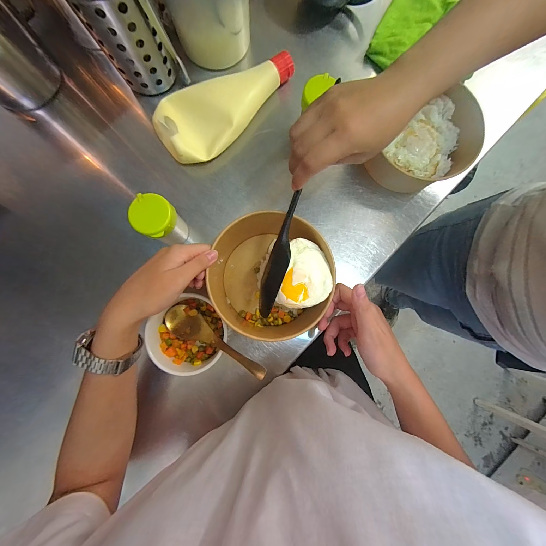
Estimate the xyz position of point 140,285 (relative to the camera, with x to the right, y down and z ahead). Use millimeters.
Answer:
(-123, 12, 228)

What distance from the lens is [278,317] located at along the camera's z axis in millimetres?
331

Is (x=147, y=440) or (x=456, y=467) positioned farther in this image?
(x=147, y=440)

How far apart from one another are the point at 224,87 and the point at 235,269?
248mm

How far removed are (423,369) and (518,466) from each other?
0.543 meters

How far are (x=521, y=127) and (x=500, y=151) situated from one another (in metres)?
0.159

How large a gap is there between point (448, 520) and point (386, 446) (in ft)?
0.126

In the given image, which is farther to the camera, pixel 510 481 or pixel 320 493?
pixel 510 481

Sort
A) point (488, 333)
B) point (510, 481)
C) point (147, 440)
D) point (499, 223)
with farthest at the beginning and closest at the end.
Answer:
1. point (510, 481)
2. point (488, 333)
3. point (499, 223)
4. point (147, 440)

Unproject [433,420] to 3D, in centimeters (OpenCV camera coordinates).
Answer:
(15.7, 14.4, 24.0)

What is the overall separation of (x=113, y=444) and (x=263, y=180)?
368 mm

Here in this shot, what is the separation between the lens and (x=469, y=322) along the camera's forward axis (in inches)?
18.89

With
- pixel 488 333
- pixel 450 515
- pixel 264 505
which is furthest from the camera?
pixel 488 333

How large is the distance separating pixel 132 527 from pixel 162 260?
0.198 meters

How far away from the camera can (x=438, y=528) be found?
118 millimetres

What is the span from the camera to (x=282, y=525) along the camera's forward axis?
0.441 feet

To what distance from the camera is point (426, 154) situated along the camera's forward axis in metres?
0.320

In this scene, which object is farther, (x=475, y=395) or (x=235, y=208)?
(x=475, y=395)

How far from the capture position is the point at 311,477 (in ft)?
0.482

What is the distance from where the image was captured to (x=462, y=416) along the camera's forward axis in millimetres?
1238

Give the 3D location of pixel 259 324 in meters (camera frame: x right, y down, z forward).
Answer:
(-0.018, 0.068, 0.324)

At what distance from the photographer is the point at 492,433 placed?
1.231 meters

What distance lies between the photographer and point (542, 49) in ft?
1.281
